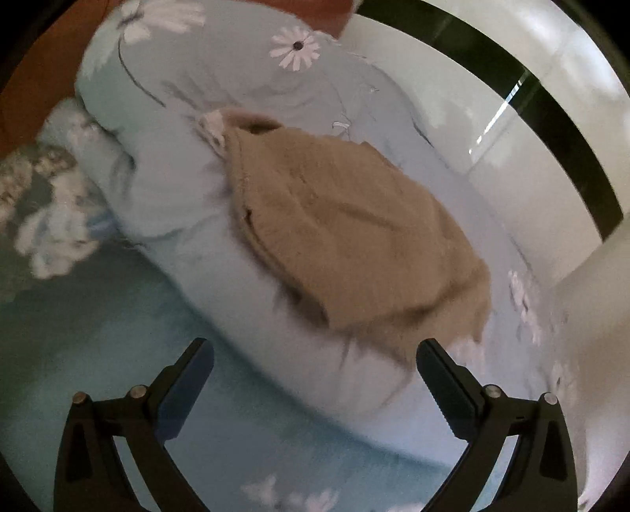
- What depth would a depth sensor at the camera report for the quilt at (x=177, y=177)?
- 7.0 inches
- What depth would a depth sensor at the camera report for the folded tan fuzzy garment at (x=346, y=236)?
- 9.2 inches
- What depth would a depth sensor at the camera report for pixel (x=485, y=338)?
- 11.2 inches
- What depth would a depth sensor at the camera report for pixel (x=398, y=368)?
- 8.0 inches
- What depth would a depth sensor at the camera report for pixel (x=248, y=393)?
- 7.3 inches
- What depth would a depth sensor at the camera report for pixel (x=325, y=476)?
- 6.4 inches
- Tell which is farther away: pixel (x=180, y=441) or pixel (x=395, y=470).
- pixel (x=395, y=470)
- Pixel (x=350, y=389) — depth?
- 7.2 inches
